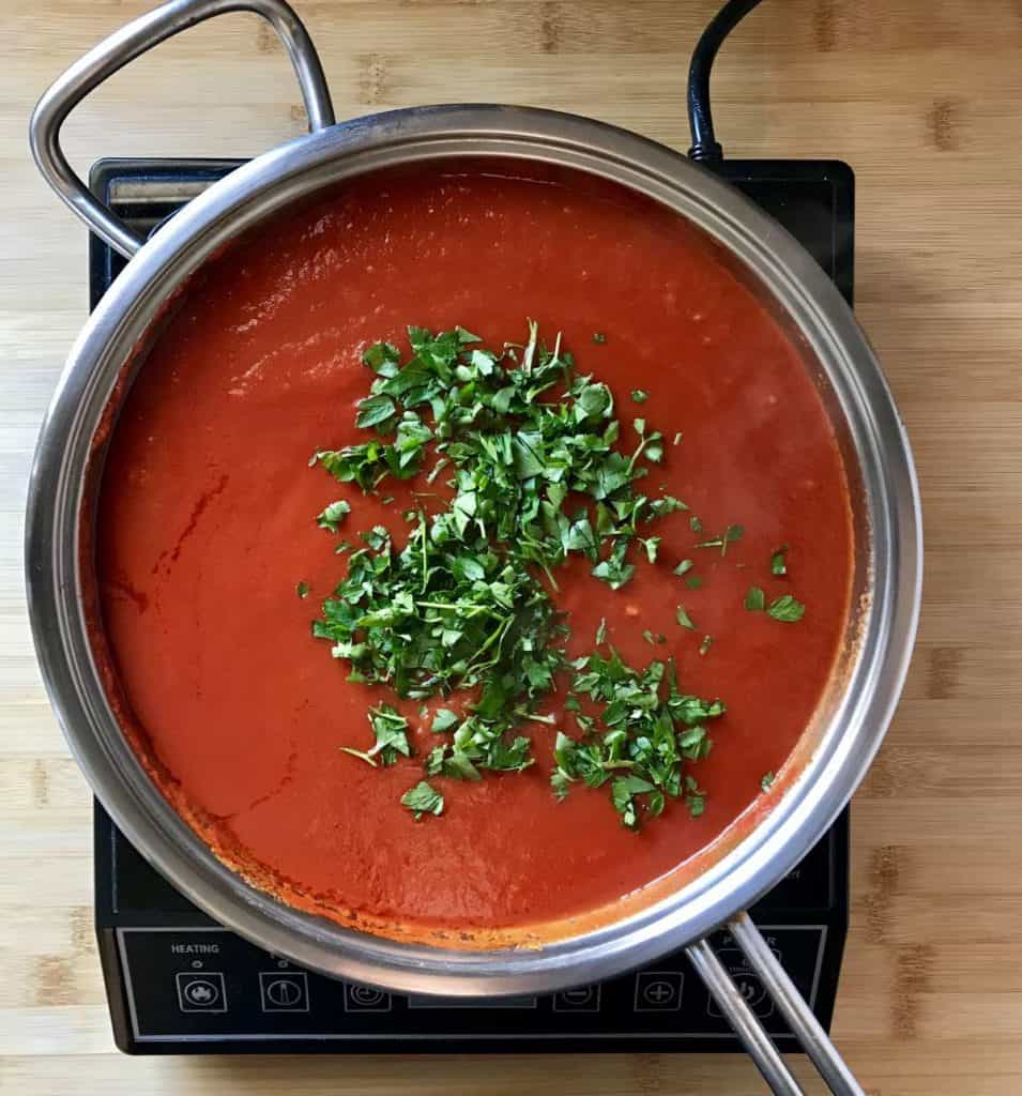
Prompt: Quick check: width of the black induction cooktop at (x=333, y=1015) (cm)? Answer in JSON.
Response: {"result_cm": 28.4}

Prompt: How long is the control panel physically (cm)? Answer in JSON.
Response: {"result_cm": 25.8}

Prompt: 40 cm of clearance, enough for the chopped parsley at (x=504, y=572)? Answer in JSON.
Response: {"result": true}

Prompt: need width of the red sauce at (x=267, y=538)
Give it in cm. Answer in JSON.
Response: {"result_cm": 26.5}

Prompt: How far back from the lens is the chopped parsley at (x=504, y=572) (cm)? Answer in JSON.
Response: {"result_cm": 64.0}

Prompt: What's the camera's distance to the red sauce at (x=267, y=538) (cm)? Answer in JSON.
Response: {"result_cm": 64.6}

